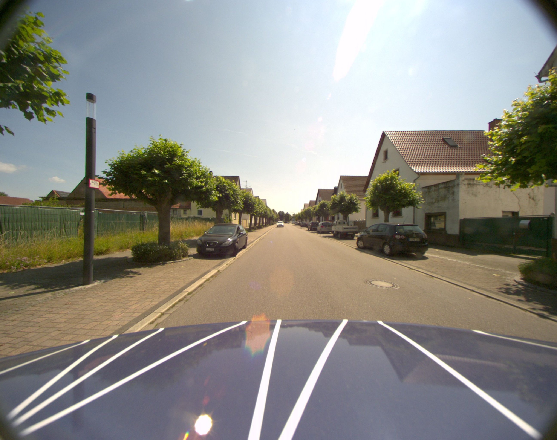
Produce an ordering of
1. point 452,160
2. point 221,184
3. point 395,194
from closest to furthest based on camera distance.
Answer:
point 395,194, point 221,184, point 452,160

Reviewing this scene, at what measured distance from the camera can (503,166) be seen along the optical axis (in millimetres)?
5940

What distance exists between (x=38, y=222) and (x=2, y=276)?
10.2 ft

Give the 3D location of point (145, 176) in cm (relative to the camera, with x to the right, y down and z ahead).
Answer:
(-451, -152, 656)

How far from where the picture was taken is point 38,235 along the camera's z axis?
295 inches

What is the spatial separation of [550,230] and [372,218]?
14.6 m

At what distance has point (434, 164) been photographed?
50.1 ft

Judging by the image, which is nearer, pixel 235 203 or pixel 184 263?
pixel 184 263

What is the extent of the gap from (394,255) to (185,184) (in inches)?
361

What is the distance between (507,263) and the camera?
7.60m

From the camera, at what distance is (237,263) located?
8.02 m

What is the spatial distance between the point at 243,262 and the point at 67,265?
19.6ft

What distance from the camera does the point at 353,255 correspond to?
9.99 m

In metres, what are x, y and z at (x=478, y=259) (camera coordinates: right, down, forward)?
(8.56, 1.62, 8.42)

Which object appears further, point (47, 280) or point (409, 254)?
point (409, 254)

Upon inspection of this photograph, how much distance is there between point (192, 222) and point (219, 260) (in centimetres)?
1019

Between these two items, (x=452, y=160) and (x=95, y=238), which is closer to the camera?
(x=95, y=238)

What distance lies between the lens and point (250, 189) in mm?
49554

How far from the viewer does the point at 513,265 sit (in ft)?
24.4

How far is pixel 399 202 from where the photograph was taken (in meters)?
11.9

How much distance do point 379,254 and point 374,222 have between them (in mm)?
13013

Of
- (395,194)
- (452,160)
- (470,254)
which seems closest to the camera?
(470,254)

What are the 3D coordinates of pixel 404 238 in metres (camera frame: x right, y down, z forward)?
(5.38, 0.71, 8.43)
